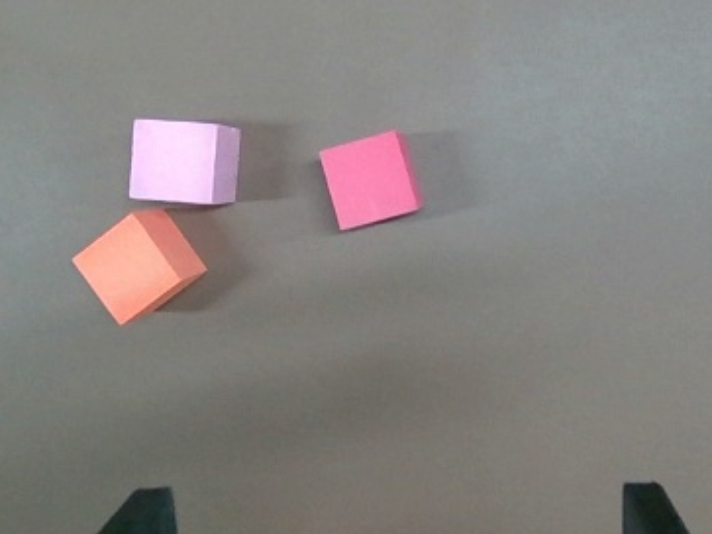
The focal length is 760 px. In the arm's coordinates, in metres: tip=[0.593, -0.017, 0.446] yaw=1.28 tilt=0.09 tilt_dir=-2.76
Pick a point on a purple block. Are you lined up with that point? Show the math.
Purple block: at (183, 158)
Spot straight below the gripper: (465, 268)
Error right in the picture ≈ -0.204 m
Error up in the picture ≈ 0.089 m
Picture right, in the arm's axes = (cos(yaw), sin(yaw)) = (cos(1.28), sin(1.28)) = (0.287, 0.958)
Picture up, in the arm's axes = (-sin(yaw), cos(yaw)) = (-0.958, 0.287)
Move = error right · picture right + error up · picture up = -0.204 · (0.287, 0.958) + 0.089 · (-0.958, 0.287) = (-0.144, -0.170) m
New position = tip + move = (0.593, -0.017) + (-0.144, -0.170) = (0.449, -0.187) m
Length of the move = √((-0.144)² + (-0.170)²) = 0.223 m
Lined up (within 0.02 m)? 0.223 ≥ 0.02, so no
